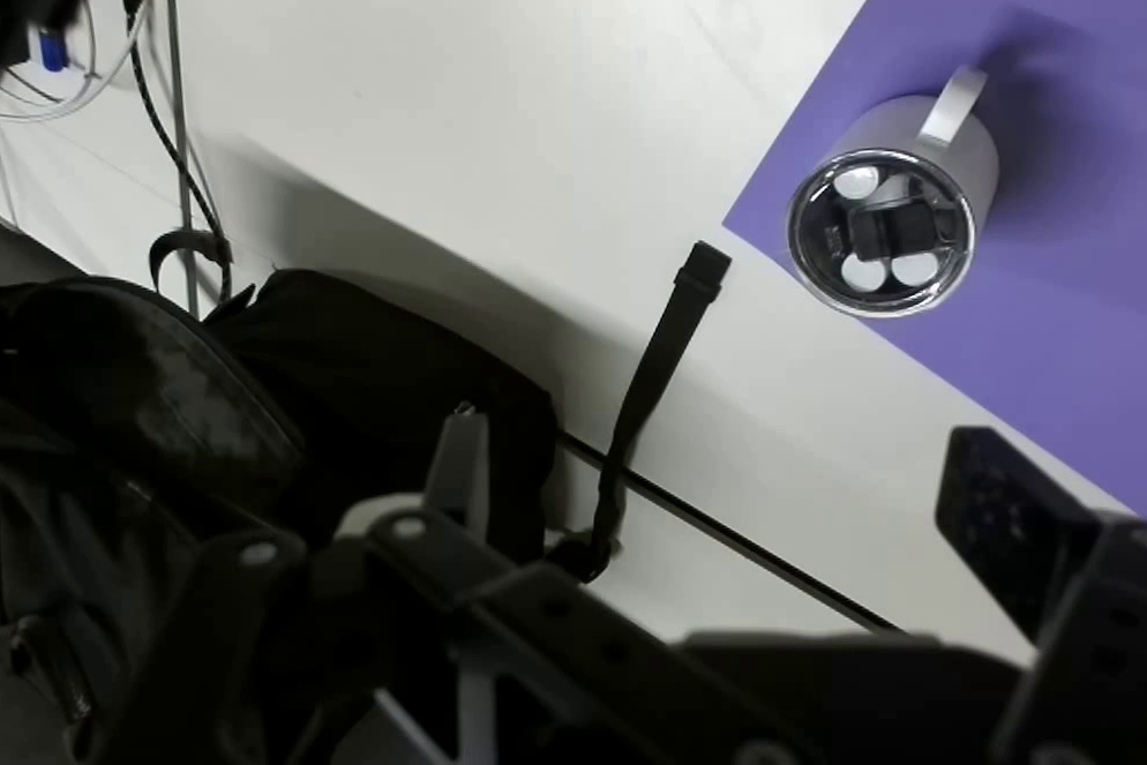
How wide is the cup, for grasping purposes? -> 76 mm
I'd like the distance from the camera to the cup. -> I'd say 377 mm.
Taking depth into account, what's the distance between the cup at (x=953, y=137) and the dark slider at (x=892, y=229)? -> 47 mm or so.
Compute the real length of the cup. -> I'd guess 115 mm.
